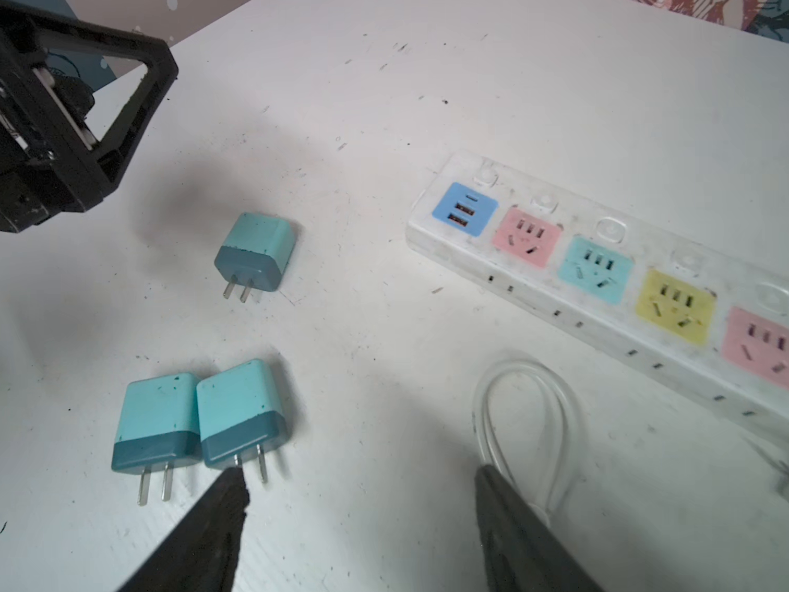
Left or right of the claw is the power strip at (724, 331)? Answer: Right
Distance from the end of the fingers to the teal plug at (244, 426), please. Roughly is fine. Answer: 11 cm
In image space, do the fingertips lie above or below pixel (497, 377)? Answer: Below
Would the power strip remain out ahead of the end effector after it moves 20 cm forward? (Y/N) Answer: N
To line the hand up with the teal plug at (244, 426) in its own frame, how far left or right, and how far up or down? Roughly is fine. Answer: 6 cm left, 6 cm down
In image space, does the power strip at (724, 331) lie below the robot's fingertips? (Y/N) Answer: N
